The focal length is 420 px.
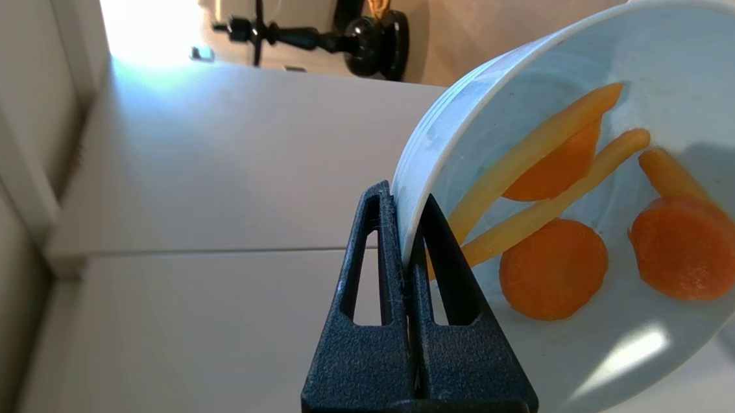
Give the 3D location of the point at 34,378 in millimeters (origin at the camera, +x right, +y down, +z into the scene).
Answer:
(-255, 132, 312)

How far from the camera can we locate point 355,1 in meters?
1.936

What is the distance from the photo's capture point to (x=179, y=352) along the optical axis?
326 millimetres

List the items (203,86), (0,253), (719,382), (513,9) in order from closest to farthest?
(0,253) < (719,382) < (203,86) < (513,9)

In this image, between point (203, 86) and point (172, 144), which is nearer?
point (172, 144)

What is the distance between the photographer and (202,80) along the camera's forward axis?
0.589 metres

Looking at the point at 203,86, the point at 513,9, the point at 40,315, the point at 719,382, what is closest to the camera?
the point at 40,315

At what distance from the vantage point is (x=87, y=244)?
0.378m

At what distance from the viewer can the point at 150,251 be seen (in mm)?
386

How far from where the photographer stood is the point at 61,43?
0.472 m

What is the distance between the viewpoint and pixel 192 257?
1.280 ft

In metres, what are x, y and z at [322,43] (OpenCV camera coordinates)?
(-0.171, -0.611, 1.588)

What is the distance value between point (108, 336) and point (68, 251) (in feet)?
0.332

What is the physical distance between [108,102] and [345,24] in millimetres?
1670

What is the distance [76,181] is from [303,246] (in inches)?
9.51

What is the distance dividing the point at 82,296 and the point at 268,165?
0.232 meters

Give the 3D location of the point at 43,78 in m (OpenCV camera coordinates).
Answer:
(-0.325, -0.128, 0.417)

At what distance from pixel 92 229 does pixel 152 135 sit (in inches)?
5.91

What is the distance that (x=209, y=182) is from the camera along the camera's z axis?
18.15 inches

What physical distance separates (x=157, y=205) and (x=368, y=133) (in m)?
0.290

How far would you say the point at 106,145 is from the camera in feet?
1.530

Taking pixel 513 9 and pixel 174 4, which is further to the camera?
pixel 174 4
